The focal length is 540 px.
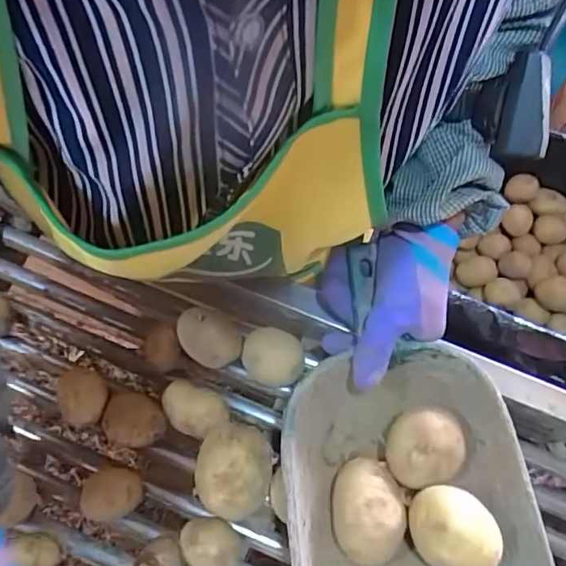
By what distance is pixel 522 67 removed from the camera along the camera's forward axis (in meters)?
0.369

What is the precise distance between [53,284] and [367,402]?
0.313 metres

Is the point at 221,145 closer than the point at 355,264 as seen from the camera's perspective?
Yes

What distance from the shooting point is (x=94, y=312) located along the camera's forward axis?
511 millimetres

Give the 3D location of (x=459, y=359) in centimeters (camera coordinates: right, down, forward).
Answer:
(13.7, 5.9, 41.3)

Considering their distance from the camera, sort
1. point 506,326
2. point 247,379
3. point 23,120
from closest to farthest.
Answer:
1. point 23,120
2. point 247,379
3. point 506,326

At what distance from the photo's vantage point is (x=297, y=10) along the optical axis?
0.220m

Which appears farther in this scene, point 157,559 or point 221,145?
point 157,559

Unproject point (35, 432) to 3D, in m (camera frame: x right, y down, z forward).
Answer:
(-0.217, 0.131, 0.473)

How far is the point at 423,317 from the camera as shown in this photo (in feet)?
1.318

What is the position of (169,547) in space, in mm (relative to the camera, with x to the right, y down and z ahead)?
(-88, 205, 415)

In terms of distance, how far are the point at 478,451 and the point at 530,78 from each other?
283 millimetres

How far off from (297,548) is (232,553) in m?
0.073

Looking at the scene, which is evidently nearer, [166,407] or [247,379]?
[166,407]

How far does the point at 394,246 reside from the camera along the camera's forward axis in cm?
40.7

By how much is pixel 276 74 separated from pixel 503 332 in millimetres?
515

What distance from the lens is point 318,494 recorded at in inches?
16.34

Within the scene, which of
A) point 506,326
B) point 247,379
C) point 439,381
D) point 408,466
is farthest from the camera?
point 506,326

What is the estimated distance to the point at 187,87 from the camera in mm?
235

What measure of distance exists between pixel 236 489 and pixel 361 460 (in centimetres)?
9.8

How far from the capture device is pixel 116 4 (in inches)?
7.92

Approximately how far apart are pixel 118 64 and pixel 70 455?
1.166 ft

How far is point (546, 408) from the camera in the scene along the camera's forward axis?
43.6cm
